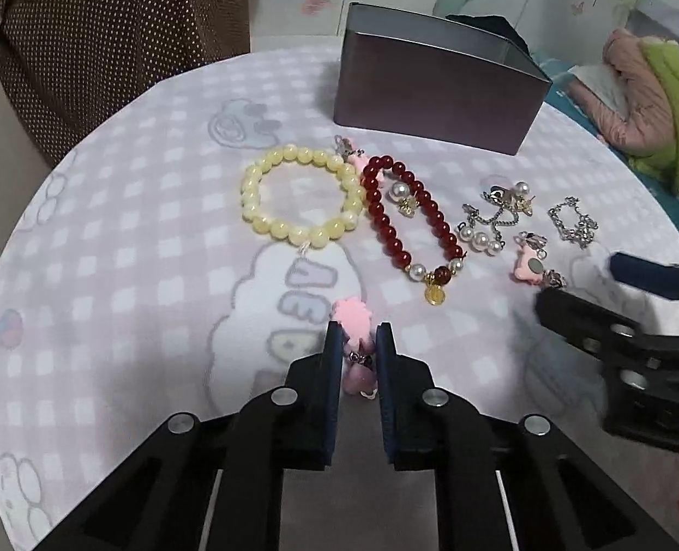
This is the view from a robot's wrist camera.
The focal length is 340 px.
Q: Given 200 cm, is the surface at (567, 28) nearer the camera than that? (yes/no)
A: yes
Q: How far does the camera sit from the grey open box (cm)? Leave out the unit.
A: 17.7
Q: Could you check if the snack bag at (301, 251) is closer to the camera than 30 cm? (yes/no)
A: no snack bag visible
Q: Tell me the distance between the camera and the surface at (358, 470). Measure in cm. Leave out the unit.
A: 10.6
Q: At which pixel can you see a round table, and how far away, in cm?
A: (113, 226), 14.8 cm
